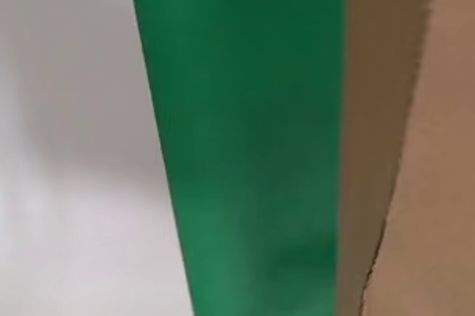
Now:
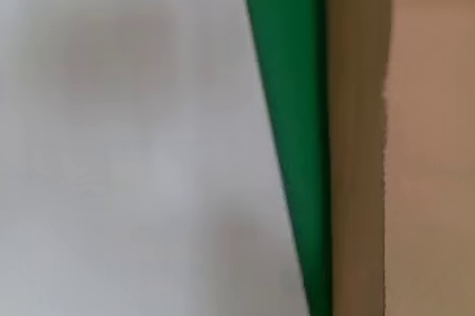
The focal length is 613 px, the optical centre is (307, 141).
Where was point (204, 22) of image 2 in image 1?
out of view
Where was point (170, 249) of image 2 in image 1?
out of view
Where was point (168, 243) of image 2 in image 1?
out of view
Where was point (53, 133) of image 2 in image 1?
out of view
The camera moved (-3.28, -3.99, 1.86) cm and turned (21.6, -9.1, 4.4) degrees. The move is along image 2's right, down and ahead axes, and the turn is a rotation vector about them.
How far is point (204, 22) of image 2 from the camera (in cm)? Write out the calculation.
Match in image 1: out of view, so can't triangulate
Depth ≈ 22.3 cm
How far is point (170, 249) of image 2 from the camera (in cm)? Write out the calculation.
Match in image 1: out of view, so can't triangulate
Depth ≈ 21.4 cm
